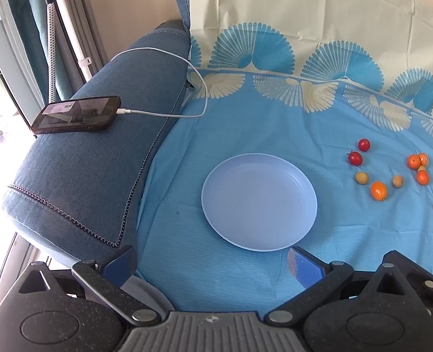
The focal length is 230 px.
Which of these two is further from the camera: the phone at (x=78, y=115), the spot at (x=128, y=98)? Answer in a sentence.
Depth comparison of the phone at (x=78, y=115) and the spot at (x=128, y=98): the farther is the spot at (x=128, y=98).
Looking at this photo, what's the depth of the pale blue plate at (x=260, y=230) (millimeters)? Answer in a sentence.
The distance between the camera and the pale blue plate at (x=260, y=230) comes out to 355 mm.
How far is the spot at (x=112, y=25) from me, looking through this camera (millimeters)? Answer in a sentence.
The camera sees the spot at (x=112, y=25) at a depth of 763 mm.
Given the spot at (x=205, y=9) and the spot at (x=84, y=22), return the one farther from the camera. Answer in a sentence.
Measured from the camera, the farther of the spot at (x=205, y=9) and the spot at (x=84, y=22) is the spot at (x=84, y=22).
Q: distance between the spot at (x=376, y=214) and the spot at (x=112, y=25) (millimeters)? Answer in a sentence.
The spot at (x=376, y=214) and the spot at (x=112, y=25) are 1106 mm apart.
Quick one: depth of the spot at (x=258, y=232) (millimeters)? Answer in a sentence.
The distance between the lens and the spot at (x=258, y=232) is 352 mm.
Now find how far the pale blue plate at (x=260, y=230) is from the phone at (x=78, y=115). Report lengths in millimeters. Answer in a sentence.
In the real scene, the phone at (x=78, y=115) and the pale blue plate at (x=260, y=230) are separated by 345 mm, point to point.
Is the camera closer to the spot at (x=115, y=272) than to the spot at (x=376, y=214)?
Yes
